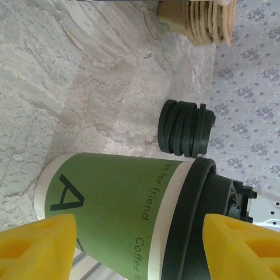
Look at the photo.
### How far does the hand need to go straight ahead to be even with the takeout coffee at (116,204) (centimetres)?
The takeout coffee at (116,204): 2.8 cm.

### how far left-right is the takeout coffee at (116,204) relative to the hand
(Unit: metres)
Something like 0.012 m left.

